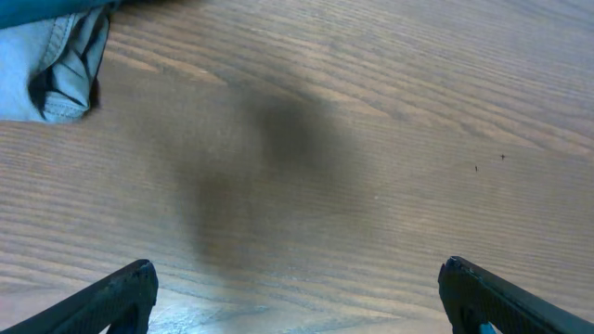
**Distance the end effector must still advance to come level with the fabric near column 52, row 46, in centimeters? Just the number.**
15.6

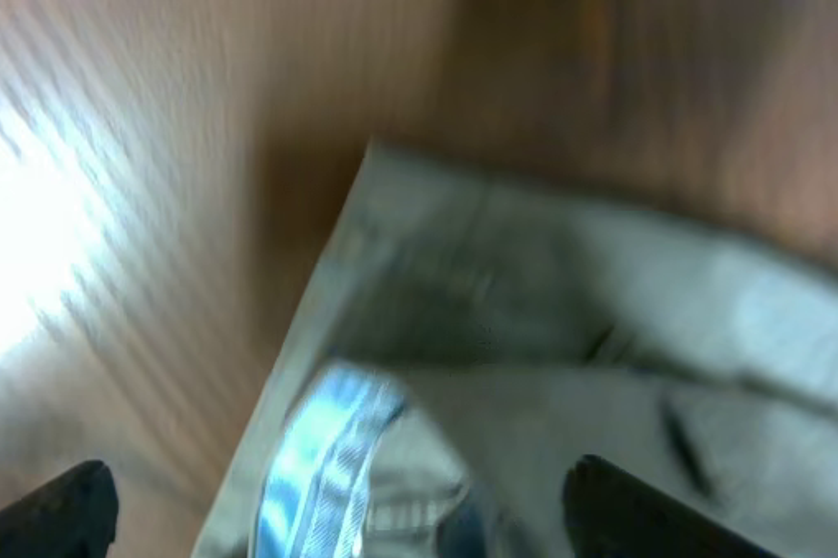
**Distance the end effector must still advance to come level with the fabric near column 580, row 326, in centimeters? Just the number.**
10.3

